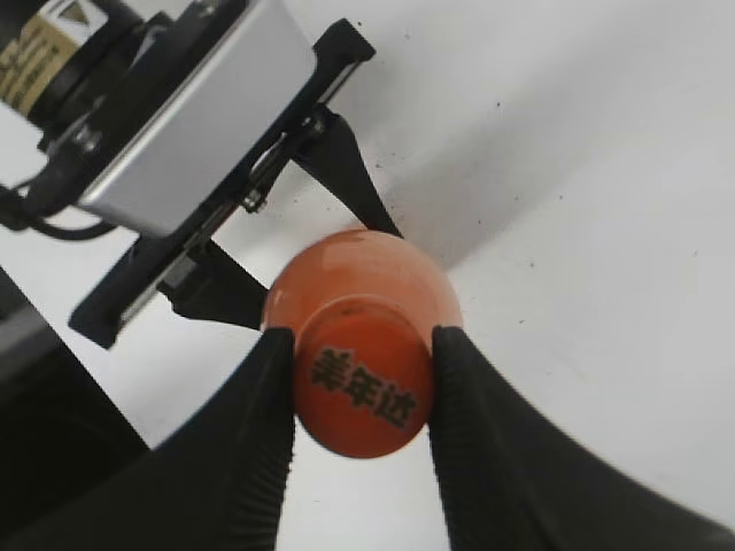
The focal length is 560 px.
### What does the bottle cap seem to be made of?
It seems to be made of plastic.

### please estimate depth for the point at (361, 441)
The camera is 11.2cm from the point at (361, 441).

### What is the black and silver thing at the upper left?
It looks like part of a robot arm with a two-fingered gripper.

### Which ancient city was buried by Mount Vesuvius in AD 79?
Pompeii was buried by the eruption of Mount Vesuvius in AD 79.

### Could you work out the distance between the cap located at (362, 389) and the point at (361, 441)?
approx 1.0cm

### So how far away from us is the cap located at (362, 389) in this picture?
11.2cm or so.

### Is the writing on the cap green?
Black

